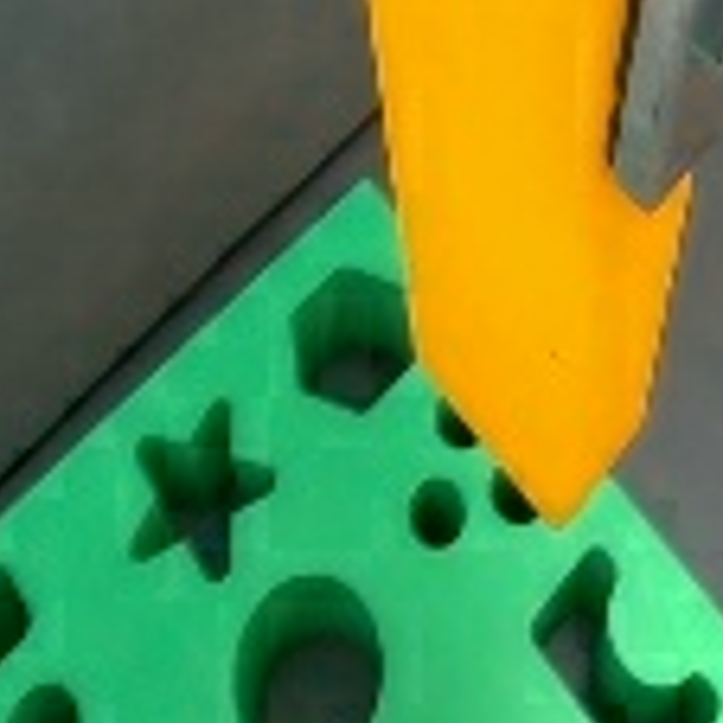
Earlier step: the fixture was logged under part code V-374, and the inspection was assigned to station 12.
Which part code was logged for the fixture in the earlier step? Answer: V-374
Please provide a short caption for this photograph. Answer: A tapered object extends over a panel containing variously shaped cutouts.
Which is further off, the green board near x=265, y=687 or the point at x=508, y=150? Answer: The green board near x=265, y=687.
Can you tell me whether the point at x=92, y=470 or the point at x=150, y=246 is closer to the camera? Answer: The point at x=92, y=470.
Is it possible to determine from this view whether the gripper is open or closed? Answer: No, this cannot be determined clearly.
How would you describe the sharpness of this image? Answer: Somewhat blurry and low in resolution.
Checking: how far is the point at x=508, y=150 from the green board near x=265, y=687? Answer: 28.4 cm.
